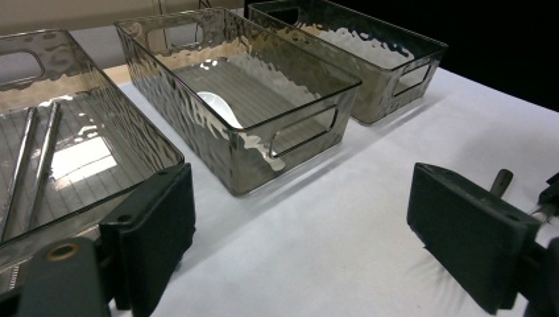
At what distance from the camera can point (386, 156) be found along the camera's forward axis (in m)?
0.322

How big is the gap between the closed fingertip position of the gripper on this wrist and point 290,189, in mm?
160

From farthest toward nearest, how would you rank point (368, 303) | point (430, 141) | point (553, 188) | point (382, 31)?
point (382, 31) > point (430, 141) > point (553, 188) > point (368, 303)

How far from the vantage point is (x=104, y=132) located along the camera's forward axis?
30.1 centimetres

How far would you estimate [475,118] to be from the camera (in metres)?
0.402

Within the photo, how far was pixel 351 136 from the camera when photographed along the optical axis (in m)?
0.342

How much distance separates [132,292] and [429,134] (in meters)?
0.375

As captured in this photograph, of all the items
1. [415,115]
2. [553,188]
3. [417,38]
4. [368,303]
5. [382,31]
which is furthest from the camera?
[382,31]

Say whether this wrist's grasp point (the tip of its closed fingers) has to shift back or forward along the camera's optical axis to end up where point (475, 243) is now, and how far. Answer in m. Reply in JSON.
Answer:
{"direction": "back", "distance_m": 0.046}

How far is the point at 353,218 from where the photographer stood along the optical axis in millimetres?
253

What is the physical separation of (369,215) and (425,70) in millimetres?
242

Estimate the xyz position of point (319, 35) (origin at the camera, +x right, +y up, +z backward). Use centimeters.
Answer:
(7.7, 23.6, -54.6)

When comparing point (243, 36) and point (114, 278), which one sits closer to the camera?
point (114, 278)

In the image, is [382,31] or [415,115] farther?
[382,31]

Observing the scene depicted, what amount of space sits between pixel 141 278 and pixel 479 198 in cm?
8.2

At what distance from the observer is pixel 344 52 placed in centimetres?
33.9

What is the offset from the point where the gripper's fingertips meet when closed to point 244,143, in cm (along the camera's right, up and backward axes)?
(-3.6, 1.9, -10.3)

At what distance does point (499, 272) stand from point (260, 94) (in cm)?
35.2

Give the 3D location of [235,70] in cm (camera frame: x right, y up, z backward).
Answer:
(-6.7, 13.3, -43.3)

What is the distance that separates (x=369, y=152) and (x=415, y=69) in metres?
0.128

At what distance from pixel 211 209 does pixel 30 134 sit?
0.686 feet

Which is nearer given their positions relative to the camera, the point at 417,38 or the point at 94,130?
the point at 94,130

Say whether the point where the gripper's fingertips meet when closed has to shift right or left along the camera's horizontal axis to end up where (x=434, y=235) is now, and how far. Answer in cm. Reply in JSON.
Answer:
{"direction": "right", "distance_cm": 3.4}

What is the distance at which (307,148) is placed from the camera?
0.286m

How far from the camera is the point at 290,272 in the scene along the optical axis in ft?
0.693

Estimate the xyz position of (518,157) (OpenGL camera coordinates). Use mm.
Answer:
(289, 1, -343)

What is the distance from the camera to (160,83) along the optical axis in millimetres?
294
